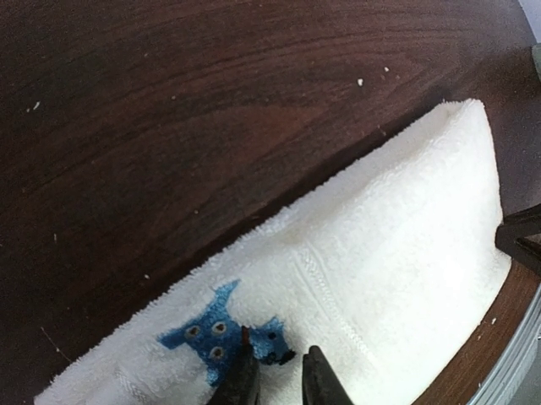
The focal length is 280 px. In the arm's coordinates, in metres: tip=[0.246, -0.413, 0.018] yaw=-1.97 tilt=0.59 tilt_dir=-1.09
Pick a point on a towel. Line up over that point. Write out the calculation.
Towel: at (380, 270)
Spot straight below the gripper: (280, 358)
Gap right in the picture ~ 0.039 m
Gap up in the picture ~ 0.031 m
Picture right, in the arm's axes = (cos(yaw), sin(yaw)) = (cos(-1.97), sin(-1.97)) = (-0.389, -0.921)
Picture up, in the arm's axes = (-sin(yaw), cos(yaw)) = (0.921, -0.389)
Move = gap right * picture right + gap up * picture up = 0.039 * (-0.389, -0.921) + 0.031 * (0.921, -0.389) = (0.013, -0.048) m
Goal = tip + move = (0.246, -0.413) + (0.013, -0.048) = (0.259, -0.461) m
Length of the move = sqrt(0.013**2 + (-0.048)**2) = 0.050 m
Lined up already (within 0.02 m)? 0.050 >= 0.02, so no
